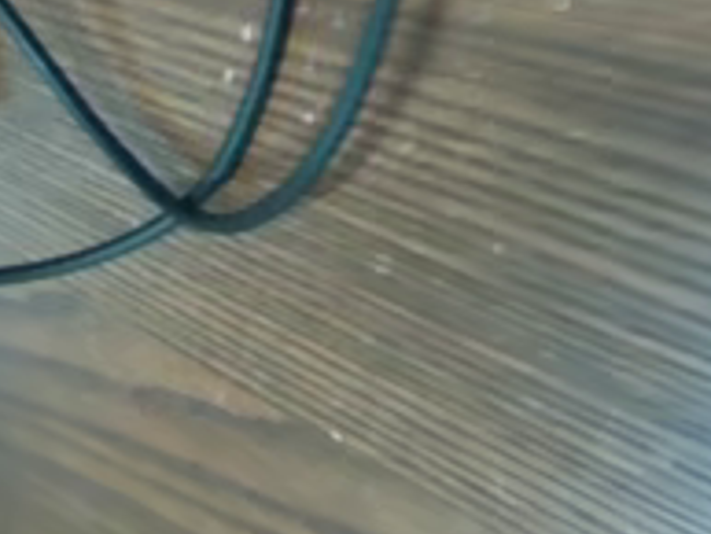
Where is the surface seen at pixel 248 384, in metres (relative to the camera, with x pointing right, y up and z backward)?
(-0.023, -0.024, -0.255)

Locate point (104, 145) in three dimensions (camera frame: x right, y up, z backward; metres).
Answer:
(-0.054, 0.026, -0.252)

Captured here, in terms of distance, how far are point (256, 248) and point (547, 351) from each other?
6.4 centimetres

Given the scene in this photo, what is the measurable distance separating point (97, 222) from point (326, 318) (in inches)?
2.71

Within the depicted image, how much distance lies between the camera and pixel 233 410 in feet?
0.855

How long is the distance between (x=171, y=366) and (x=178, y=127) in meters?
0.060

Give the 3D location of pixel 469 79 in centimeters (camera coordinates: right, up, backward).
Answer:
(1.7, 2.9, -19.0)

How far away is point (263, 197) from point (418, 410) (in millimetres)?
48

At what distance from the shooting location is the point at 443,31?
0.622ft

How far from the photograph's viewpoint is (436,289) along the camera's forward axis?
0.211 meters

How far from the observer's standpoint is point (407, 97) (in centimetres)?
20.0

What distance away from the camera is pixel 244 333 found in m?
0.249

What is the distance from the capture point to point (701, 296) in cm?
17.9

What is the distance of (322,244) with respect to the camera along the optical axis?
225mm

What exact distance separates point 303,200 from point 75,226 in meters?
0.078

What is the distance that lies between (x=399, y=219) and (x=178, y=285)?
0.068 meters

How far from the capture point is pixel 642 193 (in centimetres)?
17.8

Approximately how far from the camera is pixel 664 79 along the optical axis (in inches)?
6.68
